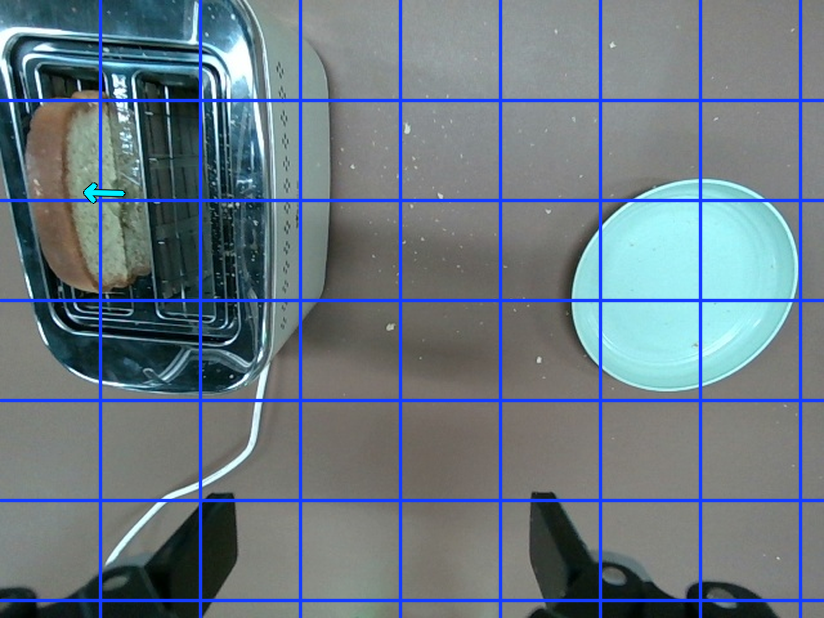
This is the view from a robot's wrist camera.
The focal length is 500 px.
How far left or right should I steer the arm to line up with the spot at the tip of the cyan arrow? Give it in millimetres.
Roughly 156 mm to the left for the spot at the tip of the cyan arrow.
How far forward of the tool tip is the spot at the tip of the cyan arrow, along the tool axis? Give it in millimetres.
96 mm in the pointing direction.
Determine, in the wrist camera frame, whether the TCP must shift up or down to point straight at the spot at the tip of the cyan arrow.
It has to go up to point at the spot at the tip of the cyan arrow.
